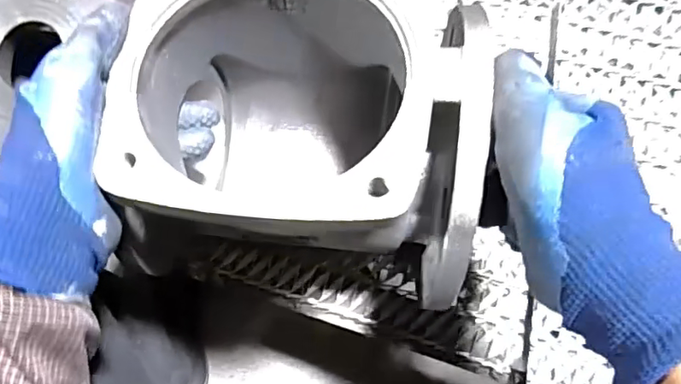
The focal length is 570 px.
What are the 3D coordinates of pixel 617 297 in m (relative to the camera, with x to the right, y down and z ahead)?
(0.101, 0.040, 0.226)

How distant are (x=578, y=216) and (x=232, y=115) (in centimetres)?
25.7

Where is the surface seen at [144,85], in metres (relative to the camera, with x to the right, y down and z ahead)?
(-0.102, -0.055, 0.287)

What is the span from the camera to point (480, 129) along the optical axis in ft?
0.90

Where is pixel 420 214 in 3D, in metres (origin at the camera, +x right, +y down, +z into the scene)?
(0.044, 0.013, 0.334)

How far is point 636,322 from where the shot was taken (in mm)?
222

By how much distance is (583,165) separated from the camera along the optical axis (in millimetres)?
240

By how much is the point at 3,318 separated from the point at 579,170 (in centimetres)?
23.2

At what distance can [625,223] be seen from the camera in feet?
0.78

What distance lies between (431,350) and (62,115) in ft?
1.06

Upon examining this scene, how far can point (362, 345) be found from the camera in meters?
0.65

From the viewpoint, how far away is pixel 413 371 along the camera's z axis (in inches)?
25.39

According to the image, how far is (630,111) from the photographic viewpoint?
46.5 cm

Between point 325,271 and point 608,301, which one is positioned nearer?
point 608,301

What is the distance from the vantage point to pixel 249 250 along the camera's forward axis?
17.91 inches

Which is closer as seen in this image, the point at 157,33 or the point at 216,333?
the point at 157,33

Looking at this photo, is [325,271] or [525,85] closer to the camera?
[525,85]

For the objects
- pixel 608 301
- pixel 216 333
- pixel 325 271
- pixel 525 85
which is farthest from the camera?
pixel 216 333

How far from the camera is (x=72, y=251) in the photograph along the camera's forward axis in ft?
0.78

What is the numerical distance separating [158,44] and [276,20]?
0.270ft

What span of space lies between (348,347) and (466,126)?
42.7 cm

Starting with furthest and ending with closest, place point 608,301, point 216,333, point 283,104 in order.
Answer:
point 216,333, point 283,104, point 608,301

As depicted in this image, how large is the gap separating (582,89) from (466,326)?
20.3 centimetres
